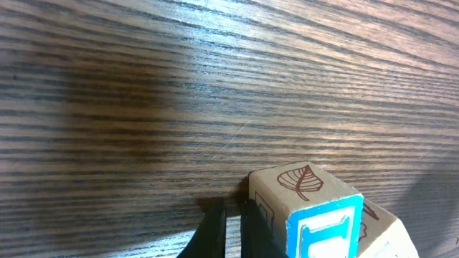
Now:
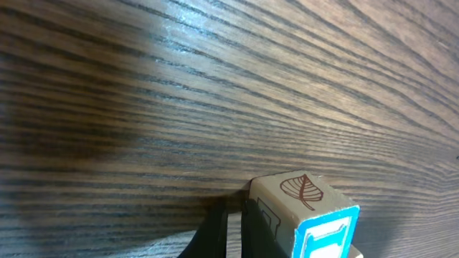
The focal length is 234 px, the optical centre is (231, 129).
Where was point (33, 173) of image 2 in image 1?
[128, 123]
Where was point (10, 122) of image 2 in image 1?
[109, 78]
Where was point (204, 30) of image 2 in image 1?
out of view
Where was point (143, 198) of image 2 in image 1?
[215, 146]
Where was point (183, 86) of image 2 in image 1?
[241, 36]
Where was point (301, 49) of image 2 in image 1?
out of view
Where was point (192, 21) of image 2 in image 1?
out of view
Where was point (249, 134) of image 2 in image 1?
[305, 80]
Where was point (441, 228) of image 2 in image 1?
out of view
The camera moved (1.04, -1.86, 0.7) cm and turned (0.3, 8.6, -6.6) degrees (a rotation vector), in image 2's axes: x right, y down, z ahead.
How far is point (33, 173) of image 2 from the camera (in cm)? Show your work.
Same point in image 1: (128, 123)
Lens distortion: small
Corrected for the turn = (128, 123) rotated by (-0.3, -8.6, 6.6) degrees = (84, 109)
Disparity in y = 109 - 173 = -64 px
Pixels from centre = 109 - 129 = -20 px
Depth = (focal length * move down - pixels from centre * move ahead) / disparity = (234 * (-1.86) - (-20) * 0.7) / (-64) = (-435.24 - (-14)) / (-64) = -421.24 / (-64) = 6.6 cm
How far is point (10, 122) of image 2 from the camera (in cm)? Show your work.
Same point in image 1: (109, 78)
Lens distortion: small
Corrected for the turn = (109, 78) rotated by (-0.3, -8.6, 6.6) degrees = (68, 57)
Disparity in y = 57 - 122 = -65 px
Pixels from centre = 57 - 129 = -72 px
Depth = (focal length * move down - pixels from centre * move ahead) / disparity = (234 * (-1.86) - (-72) * 0.7) / (-65) = (-435.24 - (-50.4)) / (-65) = -384.84 / (-65) = 5.9 cm
